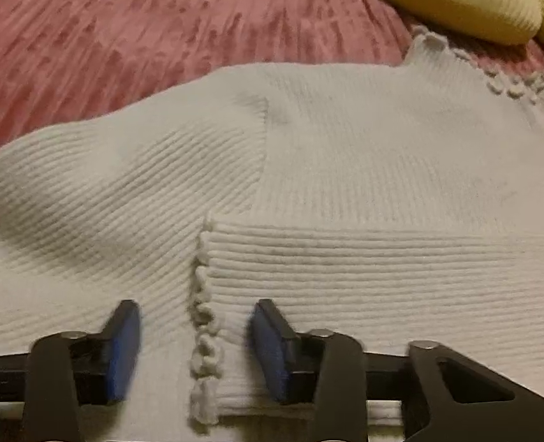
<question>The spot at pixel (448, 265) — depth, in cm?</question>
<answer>about 18.3 centimeters</answer>
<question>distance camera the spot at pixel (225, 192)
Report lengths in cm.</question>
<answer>about 18.9 centimeters</answer>
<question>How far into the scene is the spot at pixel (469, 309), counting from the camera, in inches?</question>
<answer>about 6.8 inches</answer>
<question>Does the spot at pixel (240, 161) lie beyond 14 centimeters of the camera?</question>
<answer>yep</answer>
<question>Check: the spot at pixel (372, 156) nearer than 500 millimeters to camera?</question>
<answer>yep</answer>
